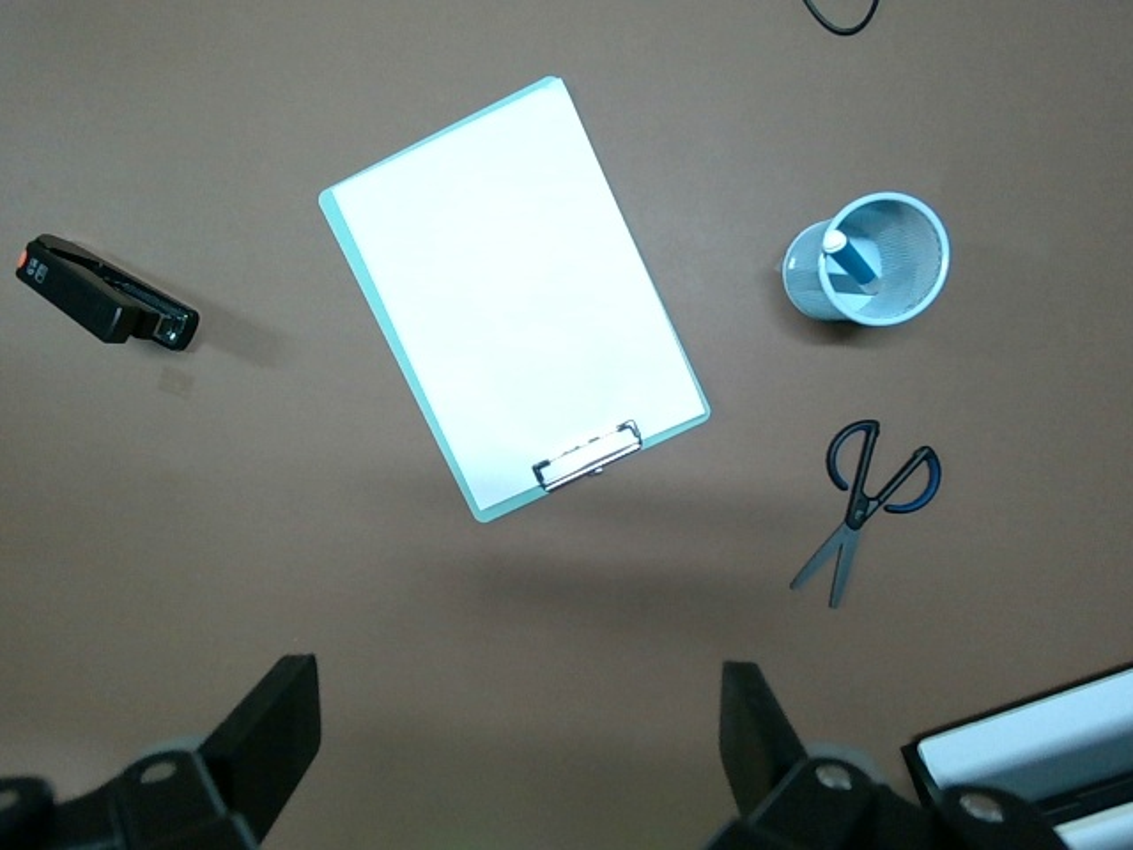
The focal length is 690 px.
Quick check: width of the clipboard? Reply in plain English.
The width across the clipboard works out to 22.0 cm.
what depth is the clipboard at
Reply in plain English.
The distance from the camera to the clipboard comes out to 56.8 cm.
